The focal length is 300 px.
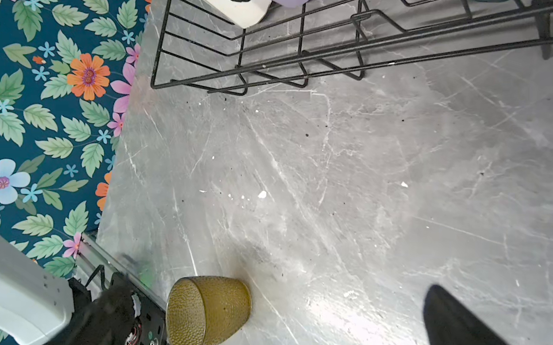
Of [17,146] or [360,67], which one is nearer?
[360,67]

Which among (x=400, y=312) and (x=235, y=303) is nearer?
(x=400, y=312)

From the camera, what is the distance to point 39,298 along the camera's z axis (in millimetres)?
353

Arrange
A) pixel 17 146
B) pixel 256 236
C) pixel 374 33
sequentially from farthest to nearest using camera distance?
pixel 17 146, pixel 256 236, pixel 374 33

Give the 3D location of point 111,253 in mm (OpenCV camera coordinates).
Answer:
(-342, 153, 640)

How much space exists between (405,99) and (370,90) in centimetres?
3.7

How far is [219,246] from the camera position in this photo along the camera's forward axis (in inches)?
17.04

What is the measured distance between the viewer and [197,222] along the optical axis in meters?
0.471

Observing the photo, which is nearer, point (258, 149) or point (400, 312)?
point (400, 312)

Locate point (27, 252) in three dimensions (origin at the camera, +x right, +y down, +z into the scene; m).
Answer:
(-0.551, 0.160, 0.677)

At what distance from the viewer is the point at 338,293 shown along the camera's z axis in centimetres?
31.5

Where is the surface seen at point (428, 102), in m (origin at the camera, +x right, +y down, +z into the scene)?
(0.141, -0.063, 0.275)

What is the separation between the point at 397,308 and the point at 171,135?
1.452 ft

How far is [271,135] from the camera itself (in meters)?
0.393

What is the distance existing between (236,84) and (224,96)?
3.1 centimetres

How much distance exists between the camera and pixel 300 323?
1.117ft

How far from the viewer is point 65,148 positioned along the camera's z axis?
27.30 inches

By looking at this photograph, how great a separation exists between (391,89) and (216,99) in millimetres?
282

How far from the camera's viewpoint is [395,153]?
290mm

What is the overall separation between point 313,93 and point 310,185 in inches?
4.13

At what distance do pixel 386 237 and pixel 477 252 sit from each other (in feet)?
0.228

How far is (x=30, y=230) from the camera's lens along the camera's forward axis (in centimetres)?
67.4

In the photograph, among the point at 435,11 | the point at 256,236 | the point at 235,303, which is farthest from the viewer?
the point at 256,236
